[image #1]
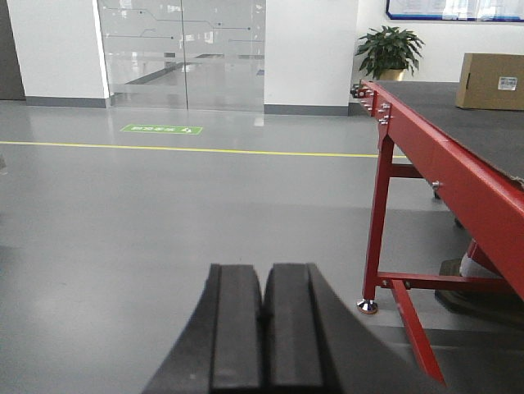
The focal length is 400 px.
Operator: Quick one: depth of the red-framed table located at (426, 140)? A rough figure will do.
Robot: 3 feet.
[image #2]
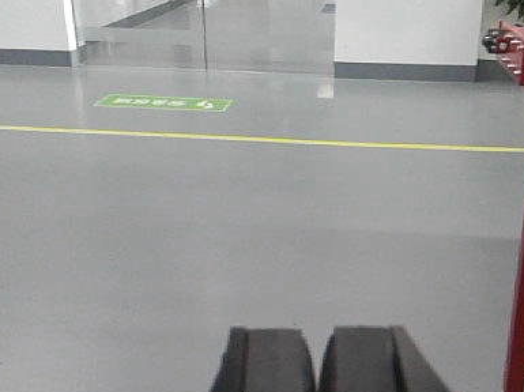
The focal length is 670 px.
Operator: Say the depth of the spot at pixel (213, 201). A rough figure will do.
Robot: 8 feet.
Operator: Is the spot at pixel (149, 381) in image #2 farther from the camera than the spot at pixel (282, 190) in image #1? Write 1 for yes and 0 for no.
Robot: 0
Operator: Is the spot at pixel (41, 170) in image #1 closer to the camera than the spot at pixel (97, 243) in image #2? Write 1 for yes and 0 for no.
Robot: 0
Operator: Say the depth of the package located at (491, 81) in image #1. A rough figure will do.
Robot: 4 feet.
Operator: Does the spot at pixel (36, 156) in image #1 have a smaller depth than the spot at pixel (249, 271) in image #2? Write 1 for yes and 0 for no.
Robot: 0
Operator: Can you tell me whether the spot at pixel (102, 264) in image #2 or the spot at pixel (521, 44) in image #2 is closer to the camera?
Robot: The spot at pixel (521, 44) in image #2.
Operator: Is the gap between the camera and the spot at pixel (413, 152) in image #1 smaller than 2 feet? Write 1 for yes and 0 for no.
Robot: 0
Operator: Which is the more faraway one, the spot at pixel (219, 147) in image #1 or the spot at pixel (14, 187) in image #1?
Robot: The spot at pixel (219, 147) in image #1.
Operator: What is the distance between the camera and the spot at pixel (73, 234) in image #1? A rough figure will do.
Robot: 6 feet.
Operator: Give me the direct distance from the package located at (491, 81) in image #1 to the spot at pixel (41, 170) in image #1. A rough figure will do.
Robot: 9 feet.
